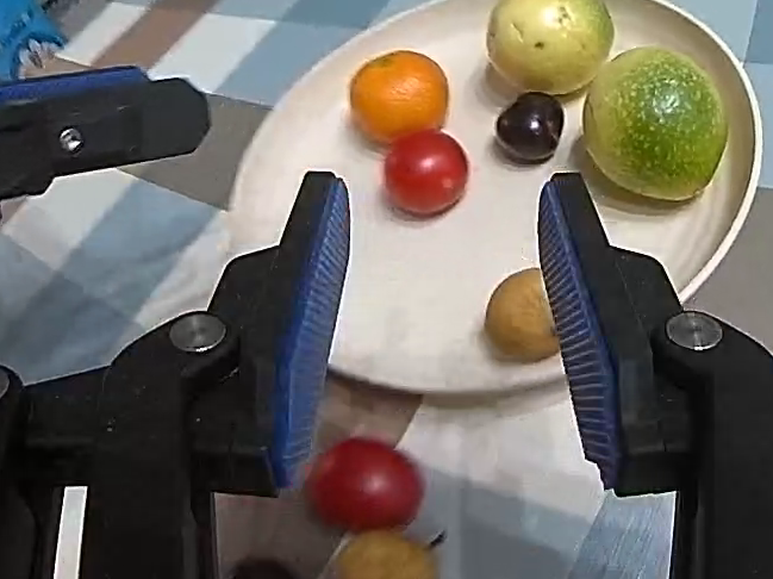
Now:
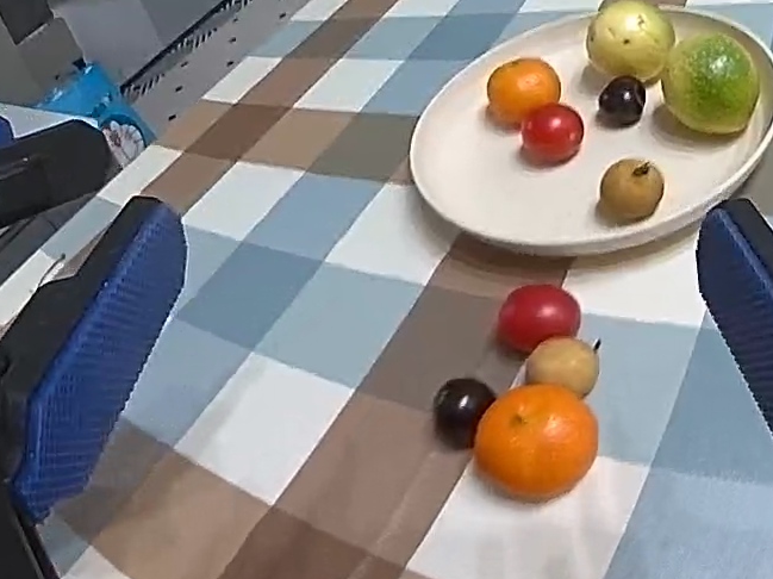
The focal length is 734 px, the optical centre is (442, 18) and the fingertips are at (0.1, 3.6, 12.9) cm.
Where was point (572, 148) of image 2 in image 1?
[449, 198]
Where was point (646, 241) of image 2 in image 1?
[529, 385]
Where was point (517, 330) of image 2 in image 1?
[334, 502]
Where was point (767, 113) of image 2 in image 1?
[737, 170]
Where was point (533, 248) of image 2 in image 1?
[374, 379]
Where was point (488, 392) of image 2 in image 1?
out of view
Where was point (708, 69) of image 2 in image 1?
[650, 116]
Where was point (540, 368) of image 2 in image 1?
[354, 578]
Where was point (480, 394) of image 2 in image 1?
out of view
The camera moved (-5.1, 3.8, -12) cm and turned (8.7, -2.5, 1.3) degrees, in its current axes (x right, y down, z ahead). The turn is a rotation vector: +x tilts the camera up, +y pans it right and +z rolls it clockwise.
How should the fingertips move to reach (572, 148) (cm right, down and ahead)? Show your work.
In image 1: (449, 198)
Lens distortion: small
With the camera's turn undone = (449, 198) rotated by (-8.7, 2.5, -1.3) degrees = (488, 322)
Shift in y = 322 - 148 = 174 px
Pixels from centre = 322 - 18 = 304 px
Depth = (focal length * move down - pixels from centre * move ahead) / shift = (734 * 3.8 - 304 * (-12)) / 174 = (2789.2 - (-3648)) / 174 = 6437.2 / 174 = 37.0 cm
Right of the camera: about 6.7 cm
Down from the camera: about 6.7 cm
Offset = (right, down, depth) - fingertips = (6.7, 6.7, 37.0) - (0.1, 3.6, 12.9) = (6.6, 3.1, 24.1) cm
Between the fingers? no
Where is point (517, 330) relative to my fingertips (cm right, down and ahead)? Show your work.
In image 1: (334, 502)
Lens distortion: too large to triangulate
Estimated depth: about 26.8 cm
Right of the camera: about 2.9 cm
Down from the camera: about 12.2 cm
Offset = (right, down, depth) - fingertips = (2.9, 12.2, 26.8) - (0.1, 3.6, 12.9) = (2.8, 8.6, 13.9) cm
Between the fingers? no
